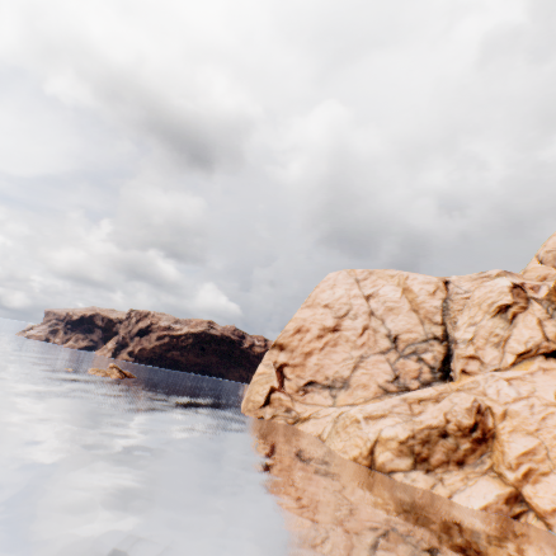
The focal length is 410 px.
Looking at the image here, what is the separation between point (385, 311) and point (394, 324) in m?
3.05

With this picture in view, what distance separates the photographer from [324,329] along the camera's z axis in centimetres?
7325

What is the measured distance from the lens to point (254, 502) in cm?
2519

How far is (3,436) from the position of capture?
26.7 metres

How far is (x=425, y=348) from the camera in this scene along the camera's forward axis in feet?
215

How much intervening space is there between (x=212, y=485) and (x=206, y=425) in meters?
19.3

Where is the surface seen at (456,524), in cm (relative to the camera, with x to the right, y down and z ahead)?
(1130, 1601, 2953)

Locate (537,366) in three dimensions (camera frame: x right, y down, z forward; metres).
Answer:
(26.00, 8.82, 46.11)

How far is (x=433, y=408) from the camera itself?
4537 cm

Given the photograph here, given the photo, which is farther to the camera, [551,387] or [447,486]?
[551,387]

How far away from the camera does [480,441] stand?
40.2 metres

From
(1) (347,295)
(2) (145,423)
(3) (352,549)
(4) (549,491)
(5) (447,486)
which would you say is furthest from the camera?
(1) (347,295)

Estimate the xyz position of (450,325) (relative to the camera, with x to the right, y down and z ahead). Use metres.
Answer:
(24.72, 6.81, 64.41)

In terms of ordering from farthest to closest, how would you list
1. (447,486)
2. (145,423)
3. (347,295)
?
(347,295) → (145,423) → (447,486)

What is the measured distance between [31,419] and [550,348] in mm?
50639

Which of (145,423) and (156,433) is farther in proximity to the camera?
(145,423)

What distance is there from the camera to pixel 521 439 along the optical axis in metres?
38.7

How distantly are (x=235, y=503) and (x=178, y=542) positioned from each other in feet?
21.6

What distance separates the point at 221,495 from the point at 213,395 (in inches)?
1986

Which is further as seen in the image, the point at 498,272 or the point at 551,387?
the point at 498,272

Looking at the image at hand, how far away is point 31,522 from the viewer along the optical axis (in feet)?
55.0

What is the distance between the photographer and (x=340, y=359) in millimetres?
69107

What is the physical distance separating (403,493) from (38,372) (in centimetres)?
5257
